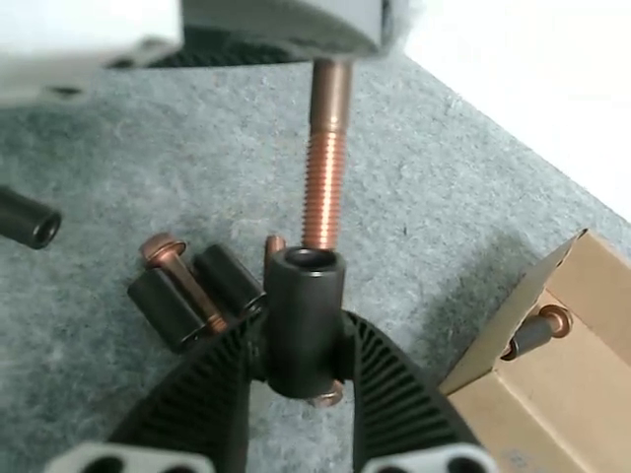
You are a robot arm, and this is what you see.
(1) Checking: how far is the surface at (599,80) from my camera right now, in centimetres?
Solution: 36.7cm.
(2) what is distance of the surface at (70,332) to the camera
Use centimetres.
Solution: 17.0cm.
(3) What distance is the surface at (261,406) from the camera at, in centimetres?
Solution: 18.0cm.
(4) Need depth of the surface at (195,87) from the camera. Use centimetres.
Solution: 28.5cm.
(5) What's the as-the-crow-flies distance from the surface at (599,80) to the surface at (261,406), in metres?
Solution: 0.371m.
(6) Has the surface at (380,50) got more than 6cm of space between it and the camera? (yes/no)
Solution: Yes.
